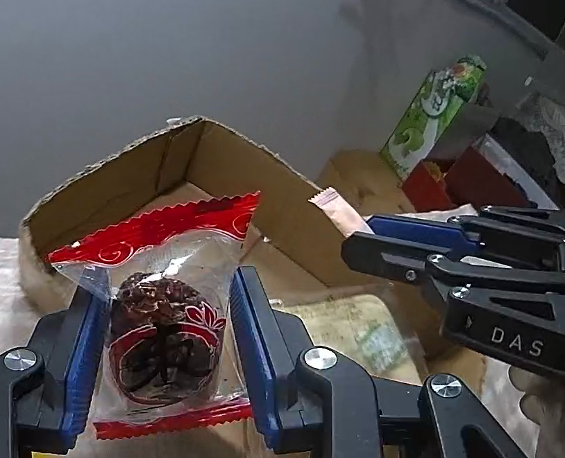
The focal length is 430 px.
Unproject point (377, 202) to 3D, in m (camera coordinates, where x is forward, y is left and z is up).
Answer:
(0.895, -0.203, 0.051)

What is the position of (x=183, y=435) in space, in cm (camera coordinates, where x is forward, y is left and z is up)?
(20.7, 4.6, -11.3)

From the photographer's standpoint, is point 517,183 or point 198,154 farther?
point 517,183

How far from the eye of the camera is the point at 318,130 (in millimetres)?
863

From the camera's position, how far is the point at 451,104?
83.8cm

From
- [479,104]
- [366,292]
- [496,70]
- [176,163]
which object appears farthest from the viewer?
[496,70]

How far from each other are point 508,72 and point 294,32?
71.3cm

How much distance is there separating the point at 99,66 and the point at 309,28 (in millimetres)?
347

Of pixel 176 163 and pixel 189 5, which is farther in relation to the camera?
pixel 189 5

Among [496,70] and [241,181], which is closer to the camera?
[241,181]

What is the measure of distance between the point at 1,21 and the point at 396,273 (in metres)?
0.562

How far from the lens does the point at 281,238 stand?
12.43 inches

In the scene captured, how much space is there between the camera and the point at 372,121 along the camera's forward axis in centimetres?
91.5

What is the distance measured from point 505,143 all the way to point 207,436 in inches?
40.16

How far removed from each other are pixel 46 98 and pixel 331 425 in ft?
2.098

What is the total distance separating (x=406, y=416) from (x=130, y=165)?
21.9 cm

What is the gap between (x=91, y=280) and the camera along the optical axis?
3.81 inches

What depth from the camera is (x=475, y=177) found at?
815mm

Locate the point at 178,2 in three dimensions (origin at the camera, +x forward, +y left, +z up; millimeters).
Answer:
(524, 134, 317)

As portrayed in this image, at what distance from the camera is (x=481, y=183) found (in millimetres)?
811

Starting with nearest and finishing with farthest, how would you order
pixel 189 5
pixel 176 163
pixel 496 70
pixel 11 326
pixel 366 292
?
1. pixel 11 326
2. pixel 366 292
3. pixel 176 163
4. pixel 189 5
5. pixel 496 70

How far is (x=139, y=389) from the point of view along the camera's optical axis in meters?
0.099

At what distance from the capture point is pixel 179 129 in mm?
271
